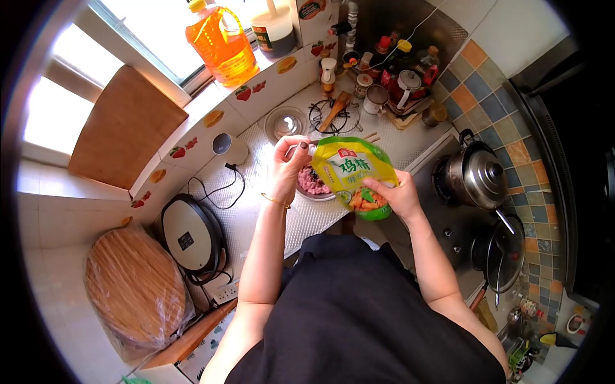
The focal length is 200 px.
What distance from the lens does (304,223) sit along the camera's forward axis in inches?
28.12

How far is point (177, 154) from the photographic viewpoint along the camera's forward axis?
526 mm

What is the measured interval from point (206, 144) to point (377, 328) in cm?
72.6

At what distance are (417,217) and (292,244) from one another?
47.9 centimetres

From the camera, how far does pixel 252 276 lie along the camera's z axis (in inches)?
13.14

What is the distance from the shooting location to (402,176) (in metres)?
0.336

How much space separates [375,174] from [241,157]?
531mm

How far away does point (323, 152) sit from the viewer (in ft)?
1.110

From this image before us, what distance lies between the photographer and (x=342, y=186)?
385 millimetres

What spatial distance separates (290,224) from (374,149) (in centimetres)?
49.0

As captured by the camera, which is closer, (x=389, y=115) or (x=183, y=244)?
(x=183, y=244)

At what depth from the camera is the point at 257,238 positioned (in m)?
0.340

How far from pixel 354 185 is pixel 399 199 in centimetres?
9.2

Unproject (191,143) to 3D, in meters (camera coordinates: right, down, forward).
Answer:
(-0.426, -0.181, 0.551)

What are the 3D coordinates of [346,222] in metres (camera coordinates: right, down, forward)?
(0.209, 0.182, 1.412)

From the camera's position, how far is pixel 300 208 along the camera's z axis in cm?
71.3

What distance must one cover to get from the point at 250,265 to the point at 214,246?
0.371 meters

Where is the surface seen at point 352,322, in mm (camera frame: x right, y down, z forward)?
(42, 150, 199)

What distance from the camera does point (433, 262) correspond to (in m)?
0.317
